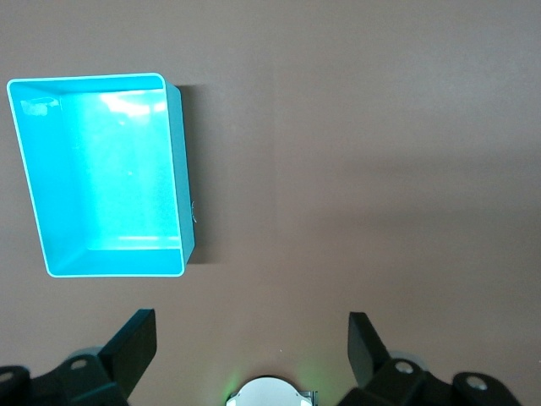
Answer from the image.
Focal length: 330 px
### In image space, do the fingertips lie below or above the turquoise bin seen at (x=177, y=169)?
Below

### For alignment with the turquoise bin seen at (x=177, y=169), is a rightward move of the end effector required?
No

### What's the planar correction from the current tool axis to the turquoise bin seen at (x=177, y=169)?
Left 15.2 cm / up 9.0 cm

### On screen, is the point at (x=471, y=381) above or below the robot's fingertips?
Below

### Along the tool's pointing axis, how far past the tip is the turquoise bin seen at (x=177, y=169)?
39.6 cm

